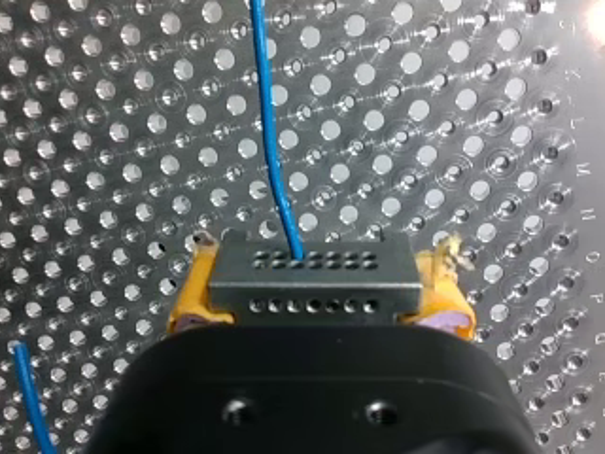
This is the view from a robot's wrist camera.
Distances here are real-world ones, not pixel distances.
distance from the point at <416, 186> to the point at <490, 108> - 2 in
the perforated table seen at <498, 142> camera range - 10 in
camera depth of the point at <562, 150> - 10 in
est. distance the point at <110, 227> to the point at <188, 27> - 4 in
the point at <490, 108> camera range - 10 in
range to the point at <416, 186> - 10 in
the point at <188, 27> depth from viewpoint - 10 in
